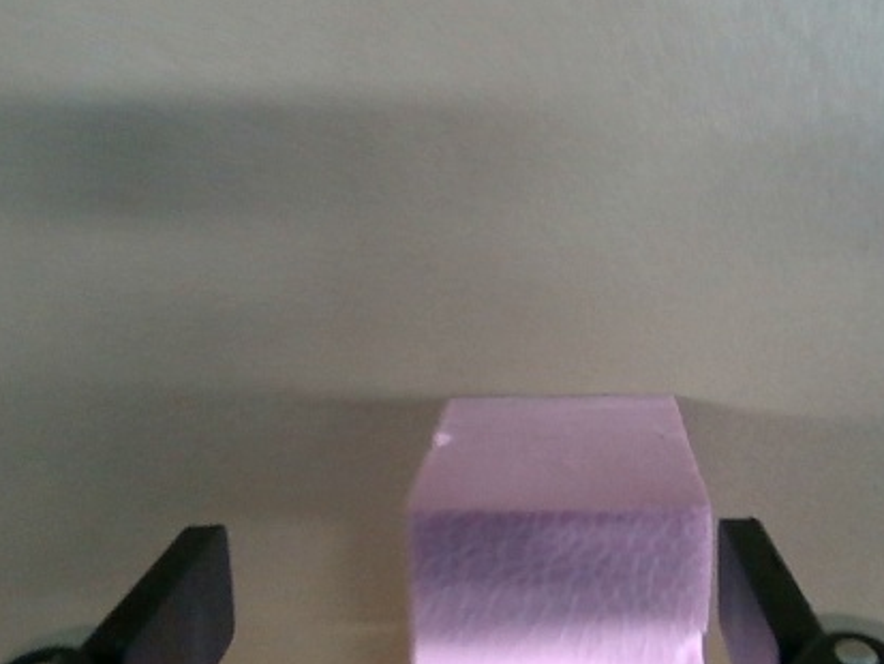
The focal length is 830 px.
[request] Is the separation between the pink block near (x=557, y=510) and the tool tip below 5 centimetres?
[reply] yes
